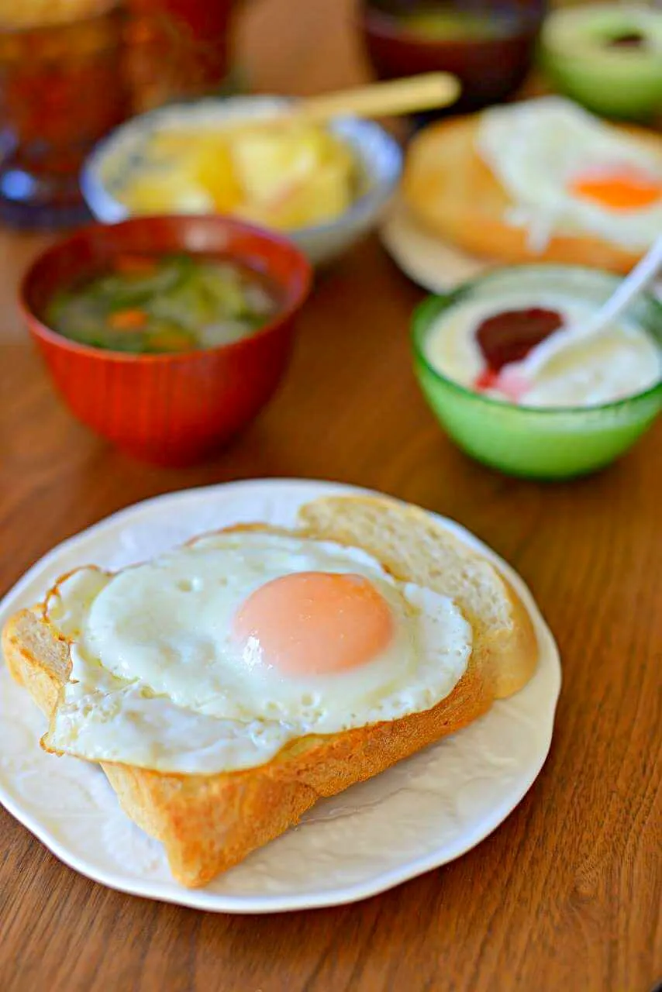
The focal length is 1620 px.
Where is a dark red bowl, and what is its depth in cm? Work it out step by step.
Pixel: (168, 382)
Endpoints: (46, 362), (293, 316)
Size in the image = sqrt((293 - 46)^2 + (362 - 316)^2) = 251 px
Real size: about 9.1 cm
Distance from the camera = focal length * real size / size in the image = 1620 * 9.1 / 251 = 58.7 cm
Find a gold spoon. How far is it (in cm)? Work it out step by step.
Pixel: (385, 98)
Endpoints: (296, 112), (459, 87)
Size in the image = sqrt((459 - 296)^2 + (112 - 87)^2) = 165 px
Real size: about 7.3 cm
Distance from the camera = focal length * real size / size in the image = 1620 * 7.3 / 165 = 71.7 cm
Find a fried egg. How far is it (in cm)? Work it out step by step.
Pixel: (244, 652)
Endpoints: (71, 670), (467, 626)
Size in the image = sqrt((467 - 71)^2 + (670 - 626)^2) = 398 px
Real size: about 12.2 cm
Distance from the camera = focal length * real size / size in the image = 1620 * 12.2 / 398 = 49.7 cm
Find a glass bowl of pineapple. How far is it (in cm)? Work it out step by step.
Pixel: (248, 170)
Endpoints: (87, 159), (397, 180)
Size in the image = sqrt((397 - 87)^2 + (180 - 159)^2) = 311 px
Real size: about 13.2 cm
Distance from the camera = focal length * real size / size in the image = 1620 * 13.2 / 311 = 68.8 cm
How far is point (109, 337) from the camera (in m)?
0.598
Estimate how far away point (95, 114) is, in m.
0.736
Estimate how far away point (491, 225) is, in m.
0.688
